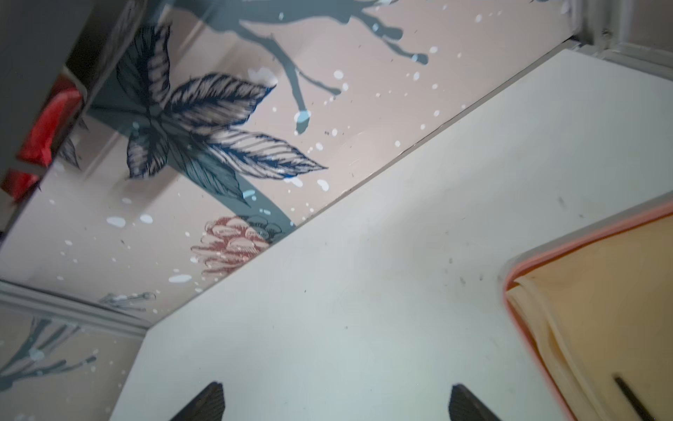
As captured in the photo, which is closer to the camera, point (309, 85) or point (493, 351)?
point (493, 351)

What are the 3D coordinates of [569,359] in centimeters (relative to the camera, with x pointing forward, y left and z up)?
(16.7, -16.4, -10.0)

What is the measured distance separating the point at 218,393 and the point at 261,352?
341 mm

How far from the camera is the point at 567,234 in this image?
0.707 feet

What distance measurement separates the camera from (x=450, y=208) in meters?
0.302

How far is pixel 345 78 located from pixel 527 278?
0.344 m

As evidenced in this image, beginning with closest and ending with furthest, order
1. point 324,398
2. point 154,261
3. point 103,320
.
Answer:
1. point 324,398
2. point 154,261
3. point 103,320

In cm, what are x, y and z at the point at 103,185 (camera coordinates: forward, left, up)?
(45.3, 45.2, 4.3)

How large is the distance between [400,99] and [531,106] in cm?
18.2

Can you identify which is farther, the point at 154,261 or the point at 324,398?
the point at 154,261

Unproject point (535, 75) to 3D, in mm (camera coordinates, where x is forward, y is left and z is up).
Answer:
(328, -277, 173)

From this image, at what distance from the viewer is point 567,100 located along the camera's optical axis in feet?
0.925

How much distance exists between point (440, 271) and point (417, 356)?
0.287 feet

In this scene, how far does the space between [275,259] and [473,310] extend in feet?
1.207

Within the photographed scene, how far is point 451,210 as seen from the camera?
0.301m

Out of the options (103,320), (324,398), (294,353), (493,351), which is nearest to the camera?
(493,351)

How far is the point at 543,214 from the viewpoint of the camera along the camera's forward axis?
23.6 cm

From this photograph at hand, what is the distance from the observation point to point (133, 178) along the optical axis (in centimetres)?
45.2

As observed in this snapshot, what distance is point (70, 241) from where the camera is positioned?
0.525 metres

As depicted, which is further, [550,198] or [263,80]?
[263,80]

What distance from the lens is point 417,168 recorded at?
375mm

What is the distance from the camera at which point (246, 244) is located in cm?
57.8

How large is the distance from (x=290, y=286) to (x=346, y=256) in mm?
122
